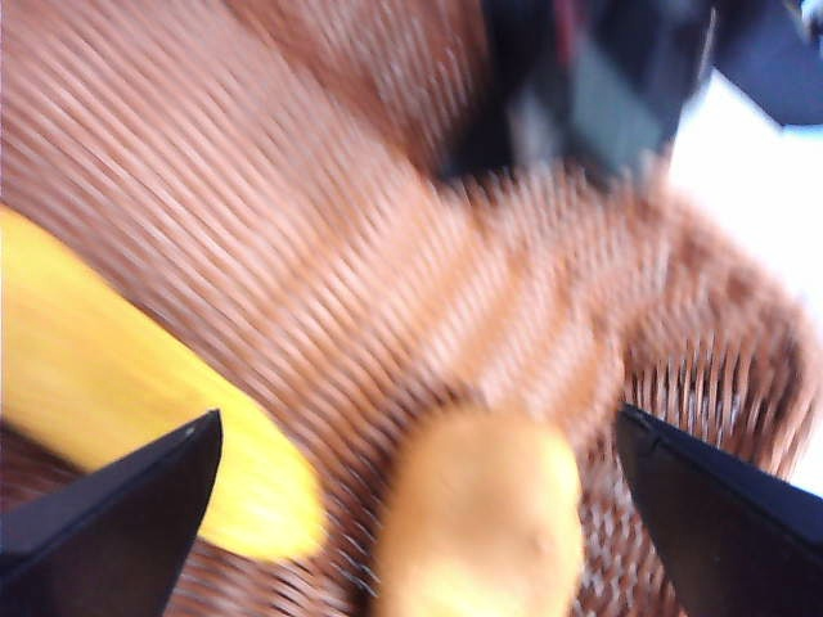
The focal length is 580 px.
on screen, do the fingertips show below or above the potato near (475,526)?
In the image, the fingertips are above the potato near (475,526).
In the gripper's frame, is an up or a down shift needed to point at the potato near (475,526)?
To aim directly at the potato near (475,526), the end effector must shift, in its own frame, down.
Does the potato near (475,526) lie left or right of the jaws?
I'm going with right.
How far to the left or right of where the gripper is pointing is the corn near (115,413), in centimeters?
7 centimeters to the left to line up with the corn near (115,413).
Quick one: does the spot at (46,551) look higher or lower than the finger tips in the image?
The spot at (46,551) is lower in the image.
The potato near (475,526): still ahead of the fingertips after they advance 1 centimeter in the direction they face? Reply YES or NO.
YES.
